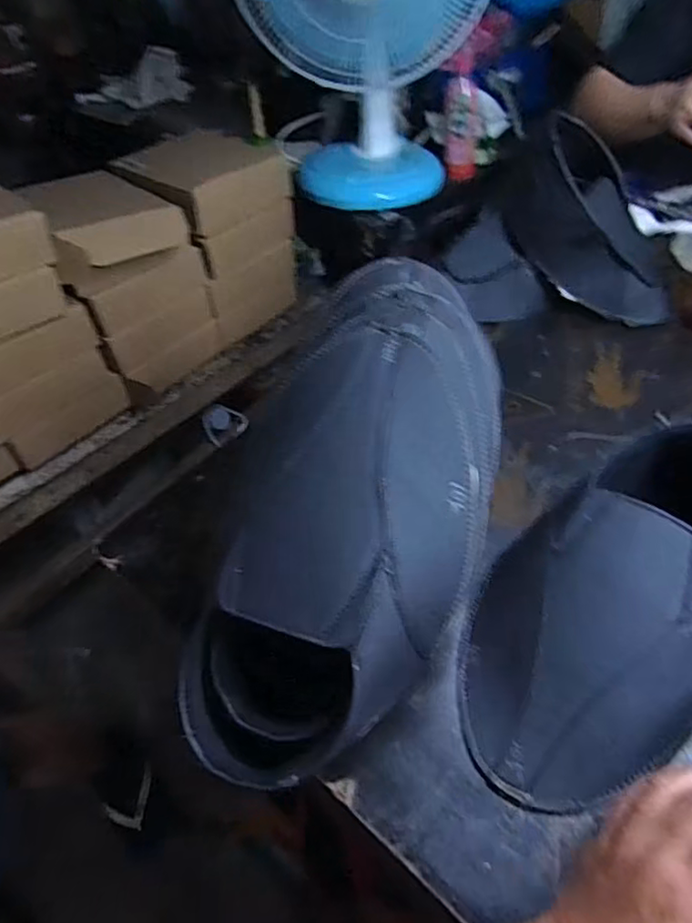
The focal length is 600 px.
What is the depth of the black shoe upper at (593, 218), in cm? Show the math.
Edges: (552, 112), (646, 327)
Physical size: about 27.5 cm
Apparent size = sqrt((646 - 552)^2 + (327 - 112)^2) = 235 px
Depth = focal length * physical size / apparent size = 600 * 27.5 / 235 = 70.2 cm
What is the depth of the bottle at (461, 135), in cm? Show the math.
Edges: (460, 75), (460, 182)
Physical size: about 20.7 cm
Apparent size = 182 - 75 = 107 px
Depth = focal length * physical size / apparent size = 600 * 20.7 / 107 = 116.1 cm
